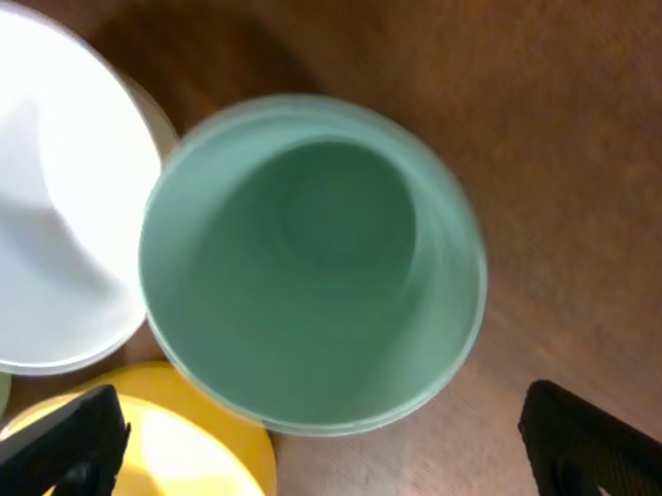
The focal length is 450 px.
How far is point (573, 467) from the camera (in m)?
0.079
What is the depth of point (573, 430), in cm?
7.7
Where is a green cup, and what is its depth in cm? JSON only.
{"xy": [313, 256], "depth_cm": 18.1}
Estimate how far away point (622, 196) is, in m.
0.168
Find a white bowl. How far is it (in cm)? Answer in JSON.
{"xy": [25, 164], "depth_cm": 19.0}
